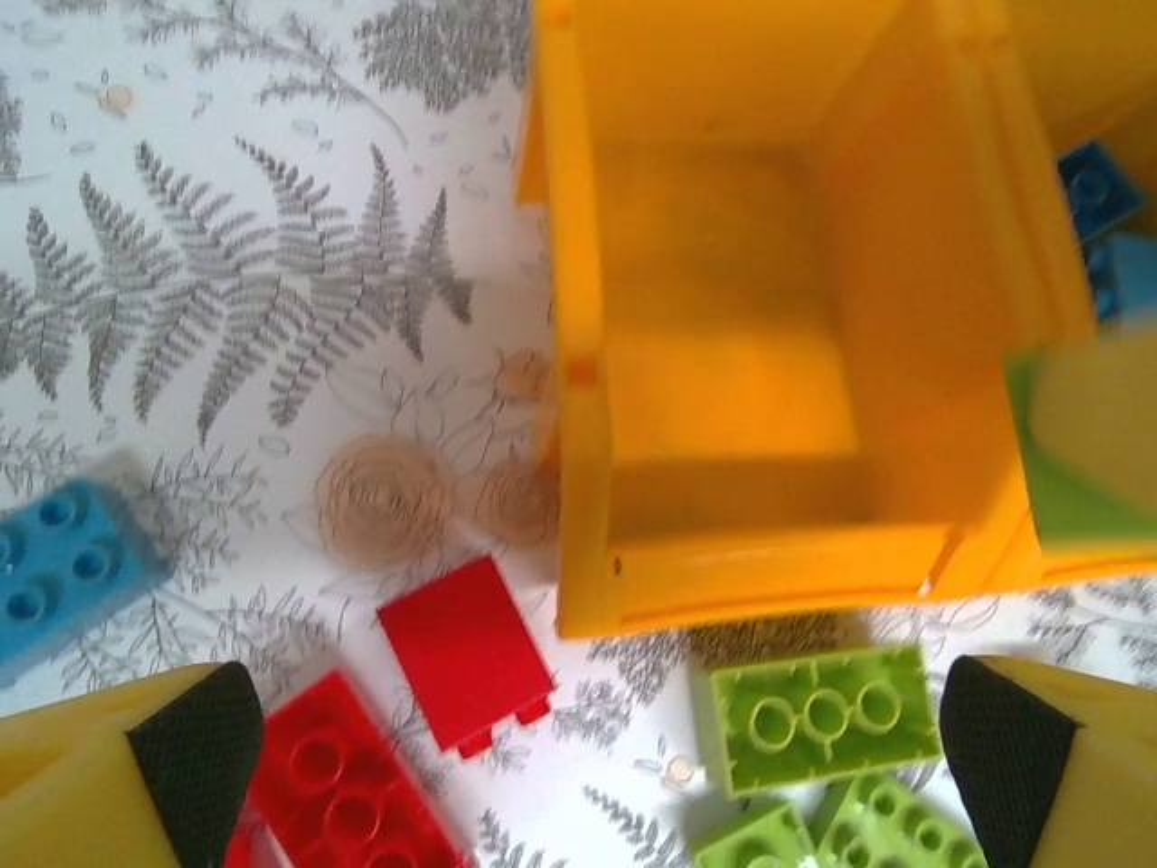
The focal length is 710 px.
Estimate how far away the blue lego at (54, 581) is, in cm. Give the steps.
Real size ~ 3.4 cm
Opposite edges: (9, 514), (86, 628)
Size in the image = sqrt((86 - 9)**2 + (628 - 514)**2) = 138 px
Depth = focal length * real size / size in the image = 710 * 3.4 / 138 = 17.5 cm
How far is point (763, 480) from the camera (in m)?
0.23
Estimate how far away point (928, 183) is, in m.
0.19
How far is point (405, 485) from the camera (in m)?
0.21
